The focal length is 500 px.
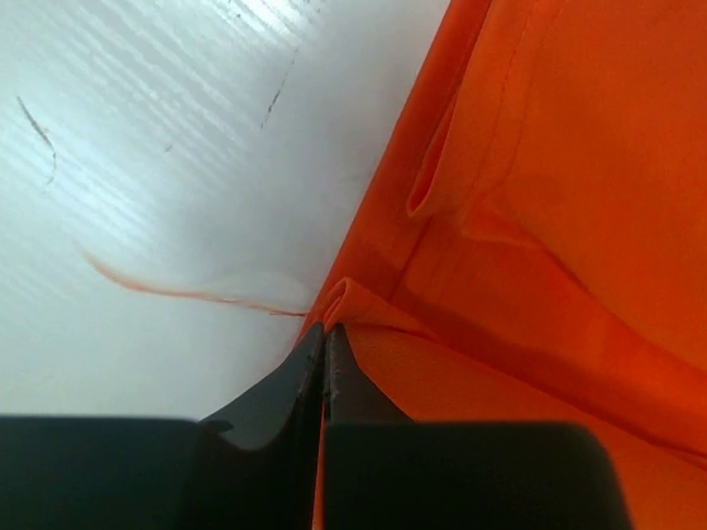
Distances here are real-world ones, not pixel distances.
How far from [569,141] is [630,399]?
10.0cm

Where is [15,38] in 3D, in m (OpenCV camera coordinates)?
(-0.091, -0.061, 0.132)

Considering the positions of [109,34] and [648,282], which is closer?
[109,34]

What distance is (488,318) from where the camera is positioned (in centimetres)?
16.8

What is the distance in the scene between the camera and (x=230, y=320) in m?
0.165

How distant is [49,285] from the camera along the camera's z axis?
0.157 meters

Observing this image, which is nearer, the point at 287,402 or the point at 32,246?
the point at 287,402

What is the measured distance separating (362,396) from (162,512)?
6.2 cm

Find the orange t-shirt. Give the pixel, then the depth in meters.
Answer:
(574, 221), 0.153 meters

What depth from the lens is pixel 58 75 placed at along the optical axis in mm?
136

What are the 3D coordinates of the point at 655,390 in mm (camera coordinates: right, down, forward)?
(109, 45, 179)

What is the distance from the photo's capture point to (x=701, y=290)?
0.162m

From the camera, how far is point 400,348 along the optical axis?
0.540 feet

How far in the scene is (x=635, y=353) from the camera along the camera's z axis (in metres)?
0.174

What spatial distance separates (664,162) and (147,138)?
152 millimetres

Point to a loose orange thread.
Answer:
[170, 292]

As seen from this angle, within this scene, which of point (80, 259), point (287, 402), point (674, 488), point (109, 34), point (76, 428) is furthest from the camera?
point (674, 488)

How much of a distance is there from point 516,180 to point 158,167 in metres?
0.105

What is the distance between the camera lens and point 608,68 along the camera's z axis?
0.454 ft
